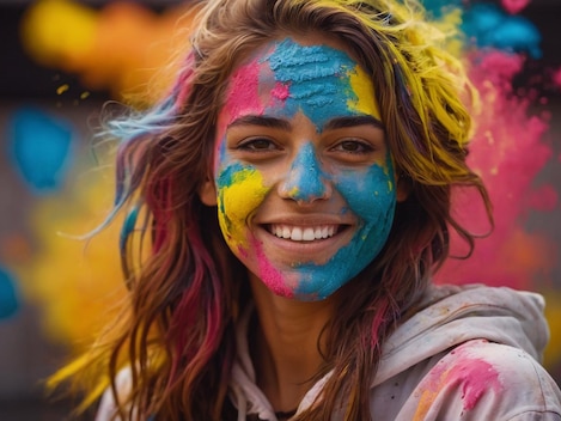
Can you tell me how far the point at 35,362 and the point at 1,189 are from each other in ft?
4.34

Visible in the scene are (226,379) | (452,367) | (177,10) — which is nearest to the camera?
(452,367)

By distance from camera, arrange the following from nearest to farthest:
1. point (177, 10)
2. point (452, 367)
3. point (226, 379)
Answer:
point (452, 367)
point (226, 379)
point (177, 10)

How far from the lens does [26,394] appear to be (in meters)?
8.26

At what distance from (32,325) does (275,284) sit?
20.3ft

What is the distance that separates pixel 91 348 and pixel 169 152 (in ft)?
1.98

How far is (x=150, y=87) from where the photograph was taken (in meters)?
2.76

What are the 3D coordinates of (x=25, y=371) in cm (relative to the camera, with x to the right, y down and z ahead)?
(-191, 121, 829)

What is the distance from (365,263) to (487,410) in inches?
17.9

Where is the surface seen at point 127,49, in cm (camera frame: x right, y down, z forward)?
(-103, -108, 744)

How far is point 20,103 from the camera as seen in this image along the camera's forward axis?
26.4ft

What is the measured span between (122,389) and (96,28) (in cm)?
517

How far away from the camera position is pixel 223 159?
2400 mm

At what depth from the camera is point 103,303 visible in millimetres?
3268

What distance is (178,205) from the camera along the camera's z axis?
2.60 metres

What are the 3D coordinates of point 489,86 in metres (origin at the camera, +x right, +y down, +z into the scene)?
(0.52, -0.31, 2.73)

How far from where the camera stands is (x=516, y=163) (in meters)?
2.74

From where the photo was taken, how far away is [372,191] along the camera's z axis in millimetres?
2282

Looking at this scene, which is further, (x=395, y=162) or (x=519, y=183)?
(x=519, y=183)

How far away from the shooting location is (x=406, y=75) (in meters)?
2.35

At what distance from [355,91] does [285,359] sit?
0.66 meters

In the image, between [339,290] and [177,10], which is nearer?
[339,290]

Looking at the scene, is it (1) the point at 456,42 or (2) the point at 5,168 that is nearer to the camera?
(1) the point at 456,42
